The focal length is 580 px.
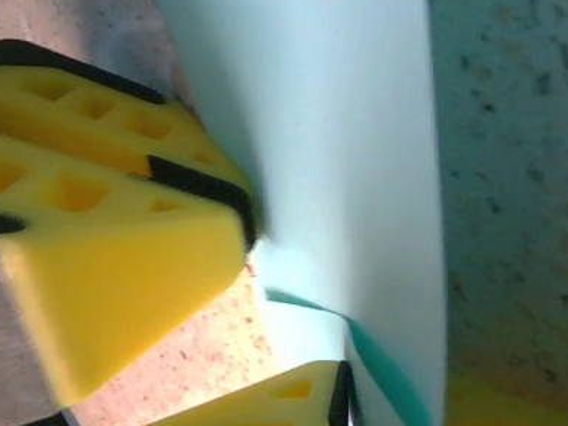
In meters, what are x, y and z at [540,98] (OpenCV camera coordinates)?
(0.030, -0.013, 0.063)

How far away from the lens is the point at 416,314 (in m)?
0.08

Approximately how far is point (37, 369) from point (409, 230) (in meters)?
0.06

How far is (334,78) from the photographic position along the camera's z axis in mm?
84

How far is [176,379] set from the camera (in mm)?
213

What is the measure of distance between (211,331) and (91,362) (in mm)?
71

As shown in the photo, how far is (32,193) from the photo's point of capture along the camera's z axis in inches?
3.85

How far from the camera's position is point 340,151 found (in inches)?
3.48

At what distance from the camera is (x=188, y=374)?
201 mm

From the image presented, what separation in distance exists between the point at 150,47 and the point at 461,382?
10.8 cm

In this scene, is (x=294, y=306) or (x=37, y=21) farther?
(x=37, y=21)

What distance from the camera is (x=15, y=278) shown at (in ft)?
0.29

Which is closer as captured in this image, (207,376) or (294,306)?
(294,306)

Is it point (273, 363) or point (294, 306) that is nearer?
point (294, 306)

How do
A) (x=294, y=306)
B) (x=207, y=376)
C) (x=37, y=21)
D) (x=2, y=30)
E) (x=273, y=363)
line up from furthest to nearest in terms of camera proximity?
(x=2, y=30) → (x=37, y=21) → (x=207, y=376) → (x=273, y=363) → (x=294, y=306)

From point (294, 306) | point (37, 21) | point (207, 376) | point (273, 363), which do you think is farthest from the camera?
point (37, 21)

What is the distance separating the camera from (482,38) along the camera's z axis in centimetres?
6.7

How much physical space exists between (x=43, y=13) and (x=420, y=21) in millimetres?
173

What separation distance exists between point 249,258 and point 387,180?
0.06 m

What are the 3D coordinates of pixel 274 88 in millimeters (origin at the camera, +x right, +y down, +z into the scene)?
(-1, -22, 99)

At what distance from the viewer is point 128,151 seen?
11.6 centimetres

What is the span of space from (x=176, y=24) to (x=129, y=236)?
5.5 centimetres

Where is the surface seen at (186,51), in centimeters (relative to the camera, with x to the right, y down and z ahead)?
(-2.1, -3.5, 12.7)
